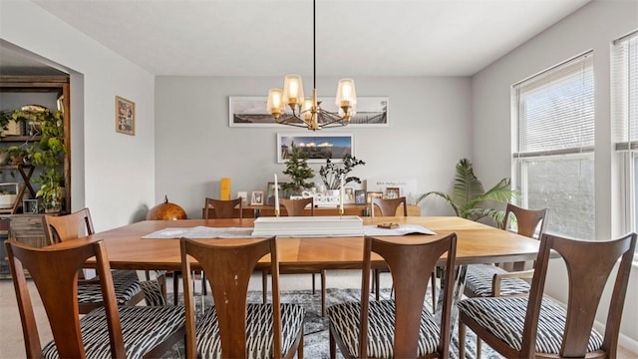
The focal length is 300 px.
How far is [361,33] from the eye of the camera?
288 centimetres

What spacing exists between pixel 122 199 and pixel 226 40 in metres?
2.15

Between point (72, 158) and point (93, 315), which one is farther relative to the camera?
point (72, 158)

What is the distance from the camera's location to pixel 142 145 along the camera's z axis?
3883mm

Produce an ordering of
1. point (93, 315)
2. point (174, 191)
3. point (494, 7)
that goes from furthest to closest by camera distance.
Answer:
point (174, 191) → point (494, 7) → point (93, 315)

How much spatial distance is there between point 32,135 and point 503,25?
5080 millimetres

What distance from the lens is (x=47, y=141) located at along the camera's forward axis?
323cm

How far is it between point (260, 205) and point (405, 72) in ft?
8.49

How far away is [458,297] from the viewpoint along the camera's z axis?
1.73m

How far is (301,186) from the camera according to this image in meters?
3.94

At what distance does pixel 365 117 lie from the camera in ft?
13.8

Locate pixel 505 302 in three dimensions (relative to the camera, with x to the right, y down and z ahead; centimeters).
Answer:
(95, 63, 154)

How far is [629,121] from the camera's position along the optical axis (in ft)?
7.05

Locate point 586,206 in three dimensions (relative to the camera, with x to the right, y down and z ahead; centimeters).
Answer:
(225, 23, 254)

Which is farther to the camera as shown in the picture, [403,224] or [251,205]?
[251,205]

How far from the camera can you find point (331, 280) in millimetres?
3385

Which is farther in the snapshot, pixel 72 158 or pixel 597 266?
pixel 72 158

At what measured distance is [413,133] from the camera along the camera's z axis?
4.23 metres

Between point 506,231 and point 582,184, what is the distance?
3.89 feet

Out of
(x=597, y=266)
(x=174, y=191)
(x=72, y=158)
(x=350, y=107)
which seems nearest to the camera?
(x=597, y=266)

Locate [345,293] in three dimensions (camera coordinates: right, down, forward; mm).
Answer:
(265, 1144, 3033)

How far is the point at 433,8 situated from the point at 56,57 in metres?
3.19

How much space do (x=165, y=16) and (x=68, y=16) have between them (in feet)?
2.74
